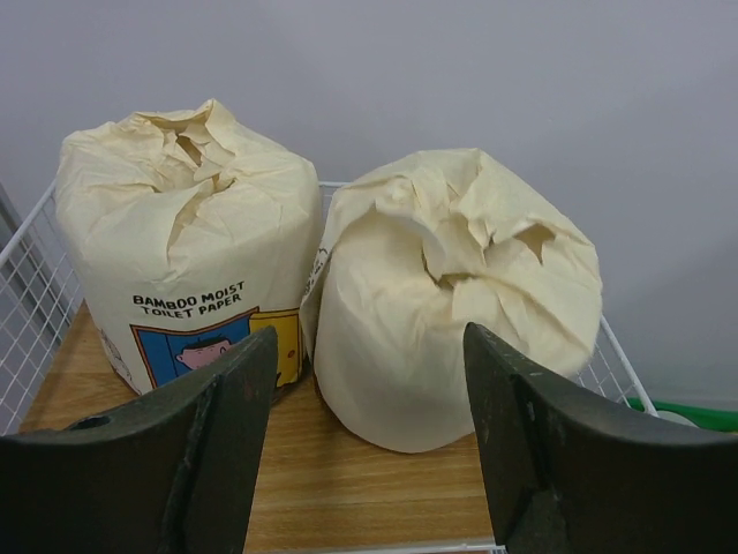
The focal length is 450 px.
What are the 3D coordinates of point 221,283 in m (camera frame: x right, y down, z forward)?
(-0.058, 0.002, 0.171)

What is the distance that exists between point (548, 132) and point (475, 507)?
34.6 cm

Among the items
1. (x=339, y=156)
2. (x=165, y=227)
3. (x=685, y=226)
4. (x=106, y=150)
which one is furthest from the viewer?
(x=685, y=226)

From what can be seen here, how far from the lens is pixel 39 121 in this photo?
0.396 m

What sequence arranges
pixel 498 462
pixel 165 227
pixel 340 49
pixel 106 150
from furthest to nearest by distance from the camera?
1. pixel 340 49
2. pixel 106 150
3. pixel 165 227
4. pixel 498 462

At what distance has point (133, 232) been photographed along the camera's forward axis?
0.161 metres

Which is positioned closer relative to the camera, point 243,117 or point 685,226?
point 243,117

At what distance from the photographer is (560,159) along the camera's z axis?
1.478 feet

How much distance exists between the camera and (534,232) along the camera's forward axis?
178 millimetres

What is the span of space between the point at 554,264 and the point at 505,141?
294 mm

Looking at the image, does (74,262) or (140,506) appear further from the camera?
(74,262)

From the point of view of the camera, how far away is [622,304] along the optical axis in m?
0.608

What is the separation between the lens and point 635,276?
572 millimetres

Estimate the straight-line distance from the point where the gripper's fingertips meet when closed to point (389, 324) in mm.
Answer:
23

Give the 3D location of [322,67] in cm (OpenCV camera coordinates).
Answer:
(-4.5, -17.7, 37.6)

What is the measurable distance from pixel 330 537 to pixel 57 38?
1.337ft

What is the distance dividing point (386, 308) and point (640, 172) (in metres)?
0.417

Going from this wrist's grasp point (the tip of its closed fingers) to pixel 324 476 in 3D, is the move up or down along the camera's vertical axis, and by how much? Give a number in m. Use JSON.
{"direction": "down", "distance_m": 0.081}

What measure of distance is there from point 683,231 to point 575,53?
0.894 ft

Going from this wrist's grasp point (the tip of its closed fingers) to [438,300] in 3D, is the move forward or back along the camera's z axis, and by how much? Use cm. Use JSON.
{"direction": "forward", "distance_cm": 2.1}

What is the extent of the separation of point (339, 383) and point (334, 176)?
0.944 ft

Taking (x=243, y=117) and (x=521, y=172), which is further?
(x=521, y=172)

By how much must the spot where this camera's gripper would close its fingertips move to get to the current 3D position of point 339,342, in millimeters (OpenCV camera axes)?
(-13, 8, 40)

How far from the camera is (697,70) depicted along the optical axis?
1.290ft

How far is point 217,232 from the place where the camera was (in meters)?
0.170

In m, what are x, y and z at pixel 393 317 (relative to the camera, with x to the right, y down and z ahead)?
(0.007, 0.015, 0.171)

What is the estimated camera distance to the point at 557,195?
1.574 ft
